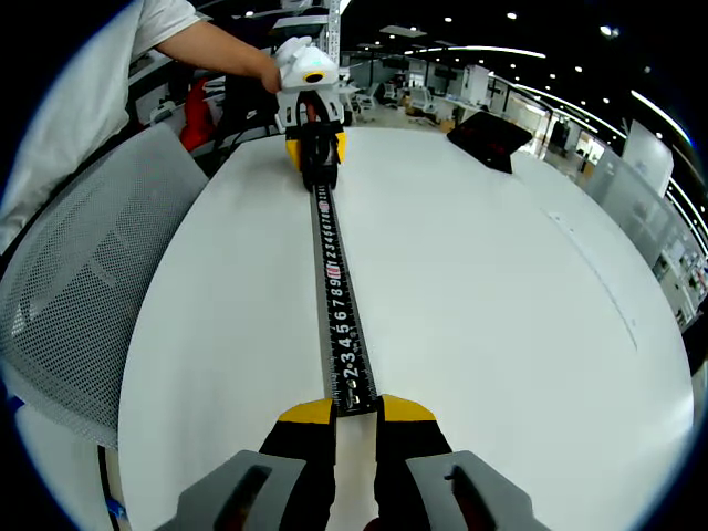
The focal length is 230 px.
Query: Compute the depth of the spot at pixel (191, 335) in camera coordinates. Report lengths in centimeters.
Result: ~14.7 centimeters.
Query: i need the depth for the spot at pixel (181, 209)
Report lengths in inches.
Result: ~11.0 inches.
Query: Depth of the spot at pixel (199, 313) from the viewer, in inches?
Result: ~6.4 inches.
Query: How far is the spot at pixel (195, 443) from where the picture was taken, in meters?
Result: ~0.096 meters.
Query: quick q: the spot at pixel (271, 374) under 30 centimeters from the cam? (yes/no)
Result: Yes.
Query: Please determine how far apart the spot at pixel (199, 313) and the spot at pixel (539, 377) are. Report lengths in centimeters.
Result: ~28.1 centimeters.
